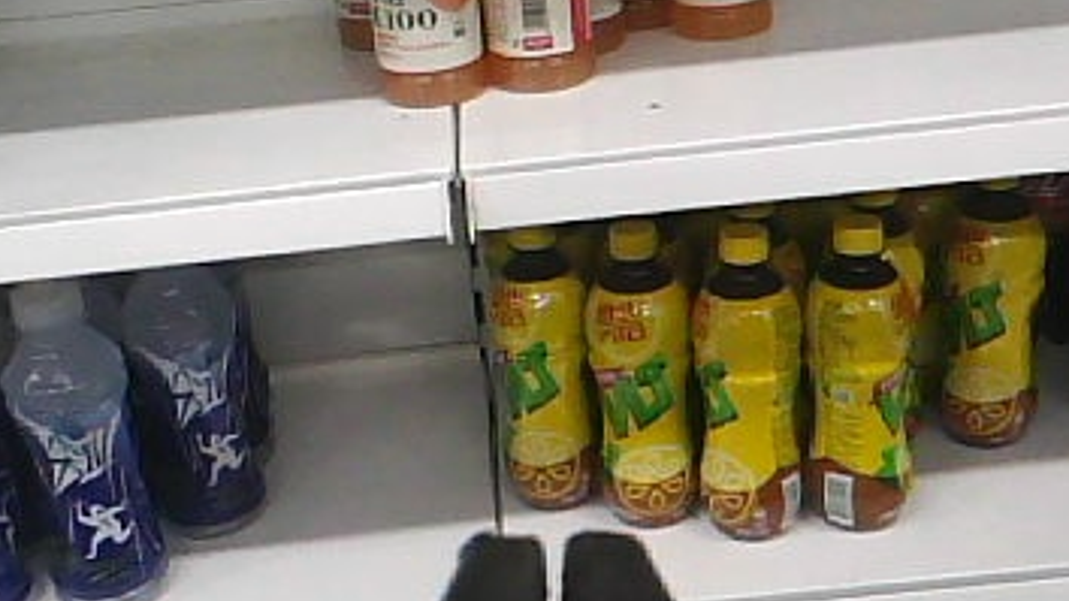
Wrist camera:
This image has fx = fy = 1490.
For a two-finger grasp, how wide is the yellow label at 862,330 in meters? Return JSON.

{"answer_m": 0.05}

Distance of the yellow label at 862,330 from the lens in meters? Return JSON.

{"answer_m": 0.89}

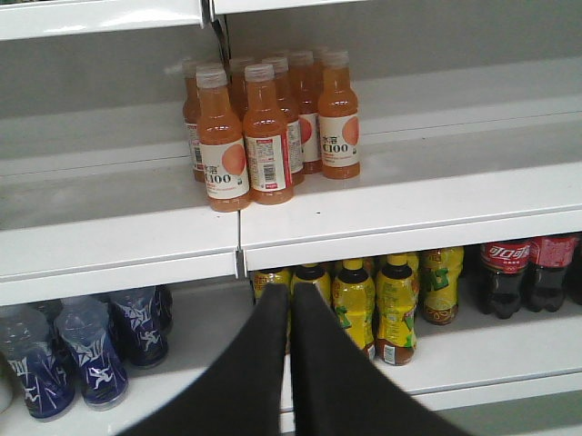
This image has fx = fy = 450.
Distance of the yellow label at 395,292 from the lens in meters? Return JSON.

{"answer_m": 0.69}

